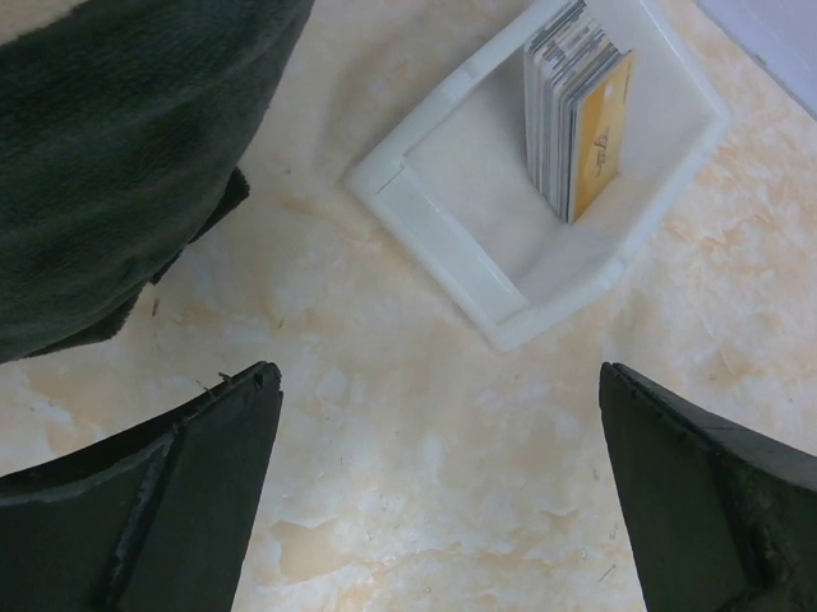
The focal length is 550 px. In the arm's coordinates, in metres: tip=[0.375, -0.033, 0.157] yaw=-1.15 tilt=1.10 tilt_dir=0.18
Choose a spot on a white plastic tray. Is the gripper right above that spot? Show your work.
White plastic tray: pixel (525, 267)
Spot straight below the gripper: (320, 390)
Gap right in the picture ≈ 0.119 m
Gap up in the picture ≈ 0.075 m
Picture right, in the arm's axes = (cos(yaw), sin(yaw)) = (cos(-1.15), sin(-1.15)) = (0.408, -0.913)
Picture up, in the arm's axes = (-sin(yaw), cos(yaw)) = (0.913, 0.408)
Move = gap right * picture right + gap up * picture up = 0.119 * (0.408, -0.913) + 0.075 * (0.913, 0.408) = (0.117, -0.078) m
Target = tip + move = (0.375, -0.033) + (0.117, -0.078) = (0.492, -0.111) m
Length of the move = sqrt(0.117^2 + (-0.078)^2) = 0.141 m
Lined up (within 0.02 m)? 0.141 >= 0.02, so no
